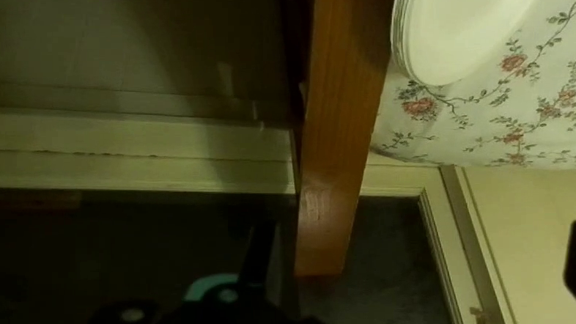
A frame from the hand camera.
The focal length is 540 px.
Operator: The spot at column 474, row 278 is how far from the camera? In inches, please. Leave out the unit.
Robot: 30.8
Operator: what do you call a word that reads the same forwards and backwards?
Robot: a palindrome
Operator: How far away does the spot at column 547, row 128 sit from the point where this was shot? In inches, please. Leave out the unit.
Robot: 24.6
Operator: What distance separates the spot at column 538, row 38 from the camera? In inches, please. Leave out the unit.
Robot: 20.8
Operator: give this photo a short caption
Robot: wooden beam beside a flowery cloth
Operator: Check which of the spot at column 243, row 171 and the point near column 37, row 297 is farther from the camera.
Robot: spot at column 243, row 171
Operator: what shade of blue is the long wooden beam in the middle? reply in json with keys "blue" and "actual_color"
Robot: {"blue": false, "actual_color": "orangey brown"}
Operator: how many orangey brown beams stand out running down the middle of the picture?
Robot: there's just one.
